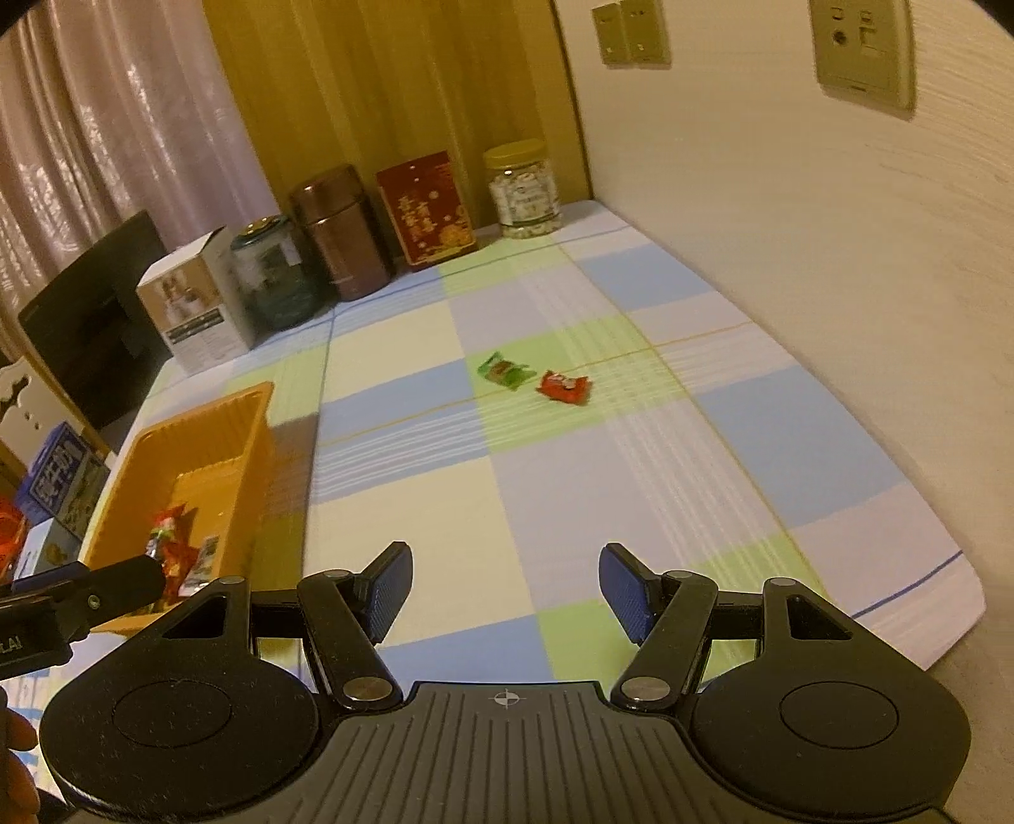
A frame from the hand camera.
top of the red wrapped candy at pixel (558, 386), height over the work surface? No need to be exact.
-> 2 centimeters
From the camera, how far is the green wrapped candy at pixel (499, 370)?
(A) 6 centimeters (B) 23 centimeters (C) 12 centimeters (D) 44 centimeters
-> (D) 44 centimeters
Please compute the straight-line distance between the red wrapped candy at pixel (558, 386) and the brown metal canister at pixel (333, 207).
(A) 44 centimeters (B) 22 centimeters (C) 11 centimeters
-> (A) 44 centimeters
